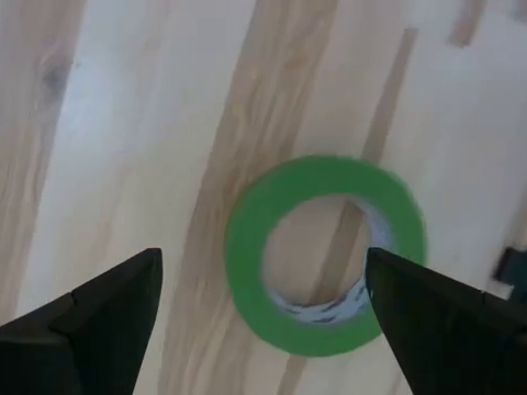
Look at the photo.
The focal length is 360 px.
The roll at (326, 255) lies at roughly 23.0 cm from the camera.
Relative to the jaws, the side-to-side position of the roll at (326, 255) is 4.9 cm right.
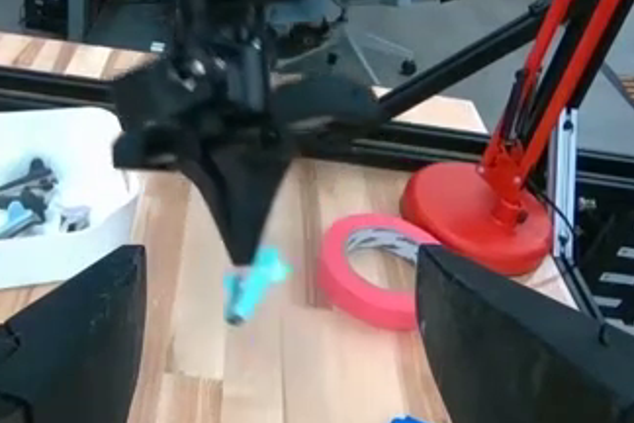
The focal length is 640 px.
The stapler lies at roughly 42.3 cm from the camera.
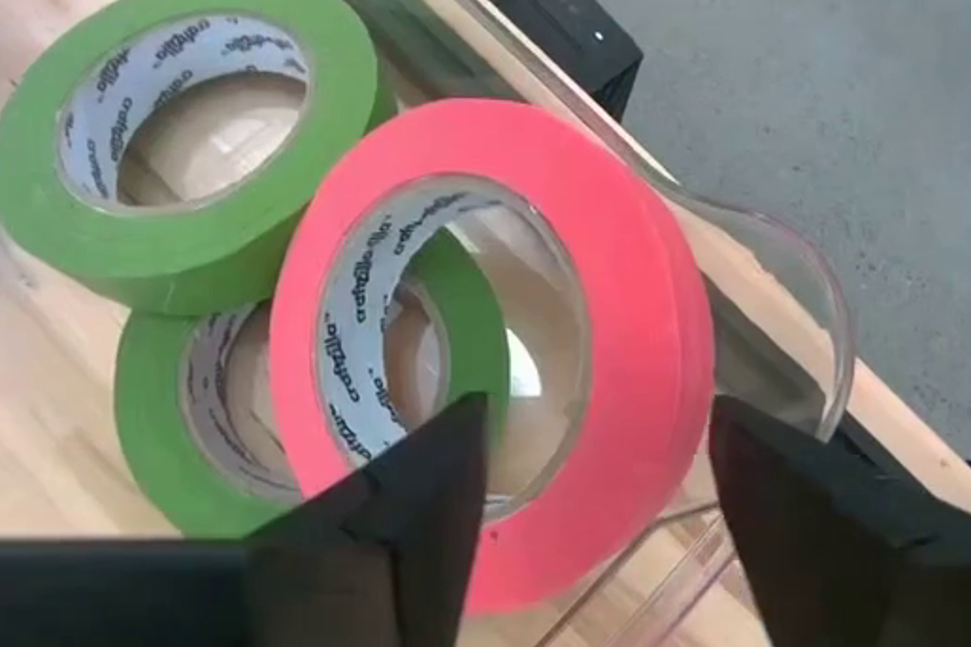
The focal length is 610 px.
The pink roll at (562, 331) lies at roughly 18.4 cm from the camera.
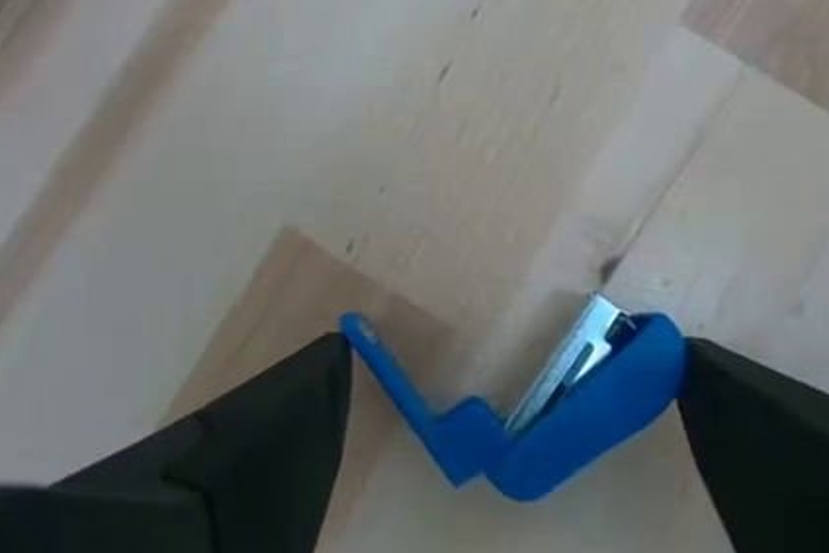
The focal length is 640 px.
The small blue stapler at (519, 417) lies at roughly 10.9 cm from the camera.
